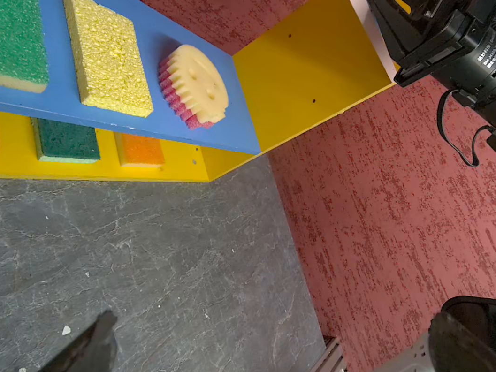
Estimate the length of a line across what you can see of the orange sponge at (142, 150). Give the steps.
True size ~ 6.9 cm
Edge pixels: (118, 150), (162, 150)
Size in pixels = 162 - 118 = 44 px
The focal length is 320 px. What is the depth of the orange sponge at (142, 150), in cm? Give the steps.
Depth = focal length * true size / size in pixels = 320 * 6.9 / 44 = 50.2 cm
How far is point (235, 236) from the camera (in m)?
0.664
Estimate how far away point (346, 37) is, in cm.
52.6
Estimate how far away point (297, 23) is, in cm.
57.3
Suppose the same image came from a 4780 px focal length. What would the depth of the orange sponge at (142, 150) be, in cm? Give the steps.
Depth = focal length * true size / size in pixels = 4780 * 6.9 / 44 = 749.6 cm
